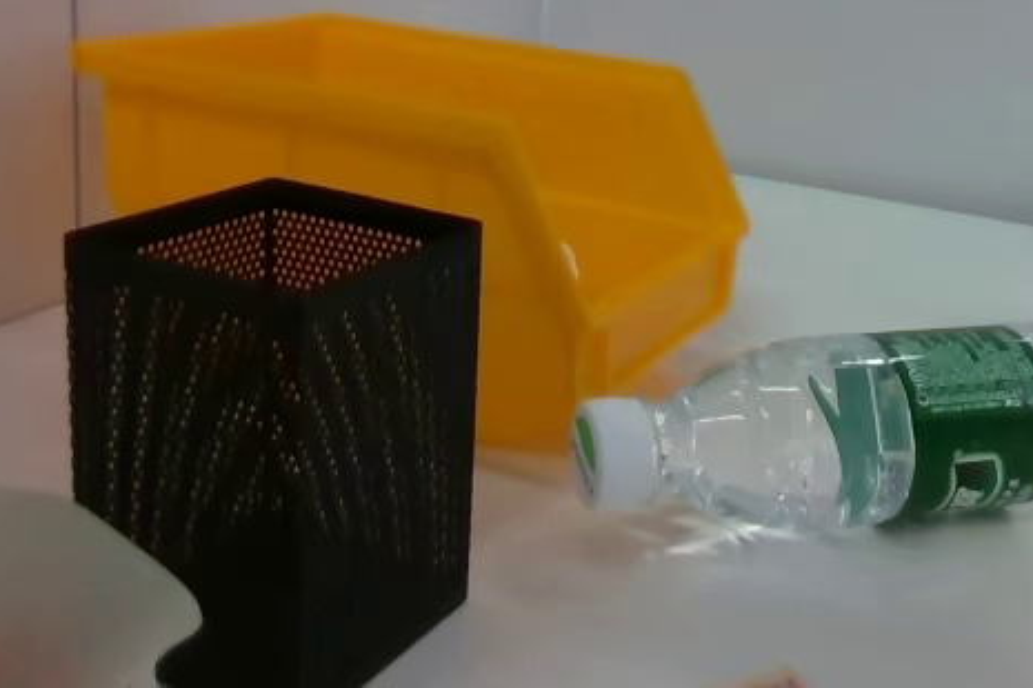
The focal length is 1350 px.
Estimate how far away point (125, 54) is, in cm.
49.8
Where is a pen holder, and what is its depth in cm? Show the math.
Location: (278, 444)
Edge pixels: (72, 433), (474, 433)
Size in the image = 474 - 72 = 402 px
Real size ≈ 9.8 cm
Depth = focal length * real size / size in the image = 1350 * 9.8 / 402 = 32.9 cm
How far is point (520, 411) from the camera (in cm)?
45.5
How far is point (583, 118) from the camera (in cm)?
56.6
